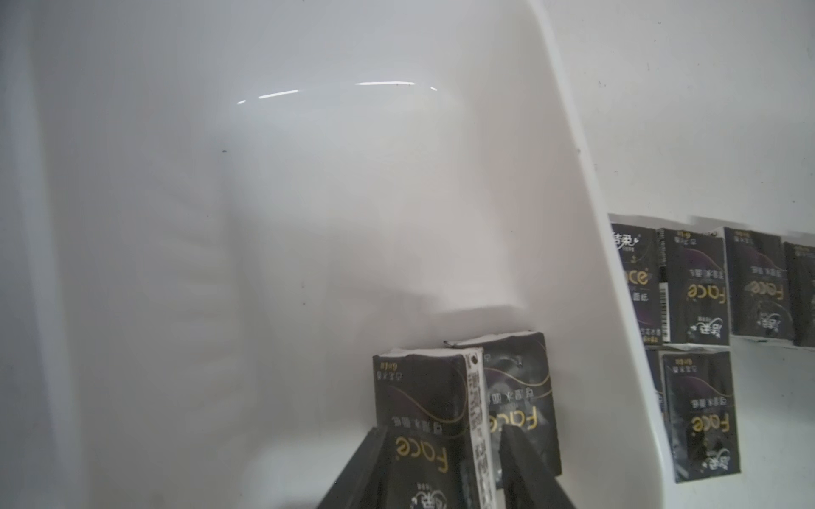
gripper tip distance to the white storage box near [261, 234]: 108 mm
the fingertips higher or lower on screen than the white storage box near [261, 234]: lower
